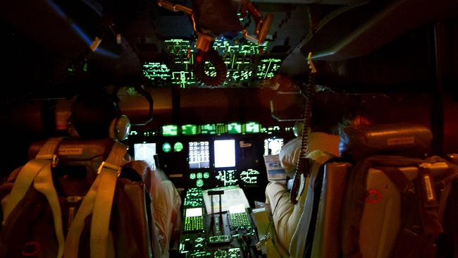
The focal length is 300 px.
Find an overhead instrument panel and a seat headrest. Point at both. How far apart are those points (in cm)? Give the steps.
Overhead instrument panel: pixel (231, 53), depth ≈ 148.8 cm
Seat headrest: pixel (385, 140), depth ≈ 85.4 cm
Gap across the image ≈ 59.1 cm
Depth gap = 148.8 - 85.4 = 63.4 cm
Distance = √(gap across the image² + depth gap²) = √(59.1² + 63.4²) = 86.7 cm
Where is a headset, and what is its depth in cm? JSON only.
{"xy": [98, 120], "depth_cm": 98.3}
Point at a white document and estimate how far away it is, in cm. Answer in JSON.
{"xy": [226, 199], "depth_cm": 149.5}
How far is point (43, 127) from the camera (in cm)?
145.6
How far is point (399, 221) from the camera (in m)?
0.84
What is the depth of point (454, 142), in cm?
130.5
